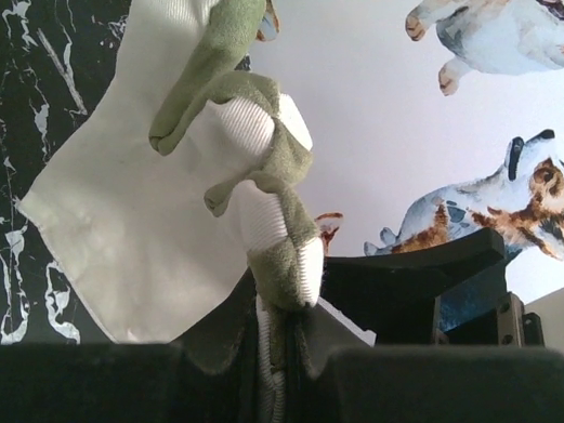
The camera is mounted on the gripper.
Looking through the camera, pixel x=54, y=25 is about 38.9 cm away.
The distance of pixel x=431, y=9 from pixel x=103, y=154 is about 62.6 cm.
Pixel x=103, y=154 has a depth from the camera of 16.6 cm.
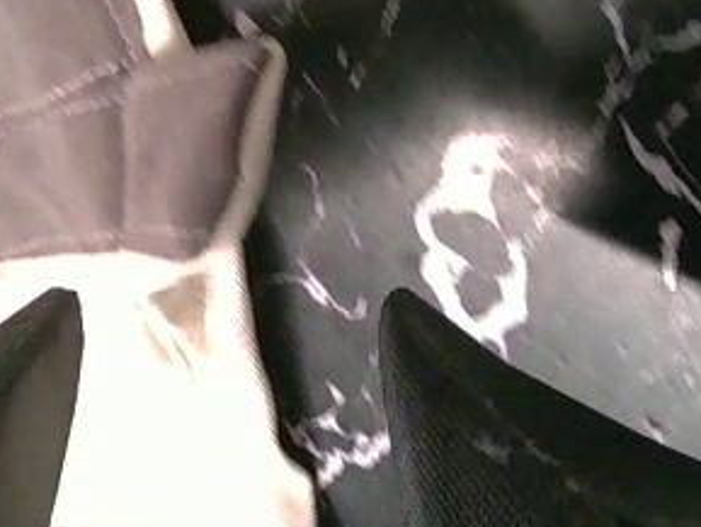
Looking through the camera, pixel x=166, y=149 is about 16.5 cm away.
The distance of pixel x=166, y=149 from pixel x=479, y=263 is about 6.0 cm.
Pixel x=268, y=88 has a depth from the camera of 15.0 cm.
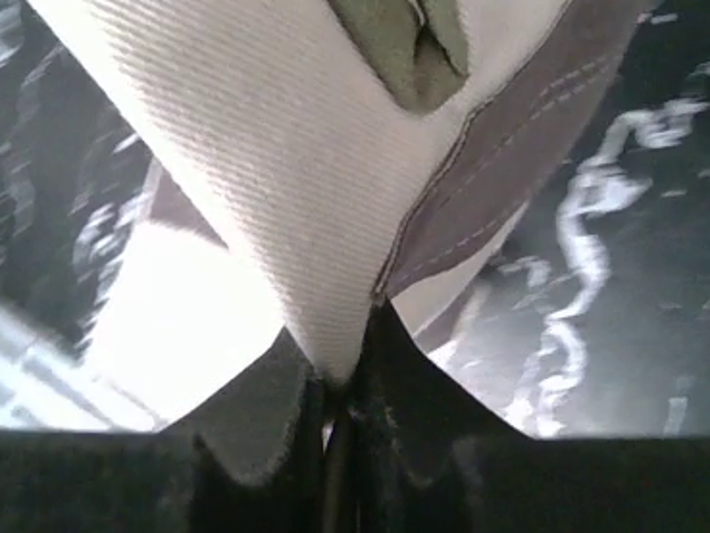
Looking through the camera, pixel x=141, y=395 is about 39.7 cm away.
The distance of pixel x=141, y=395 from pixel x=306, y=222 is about 32.7 cm.
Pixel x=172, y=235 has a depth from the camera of 37.5 cm.
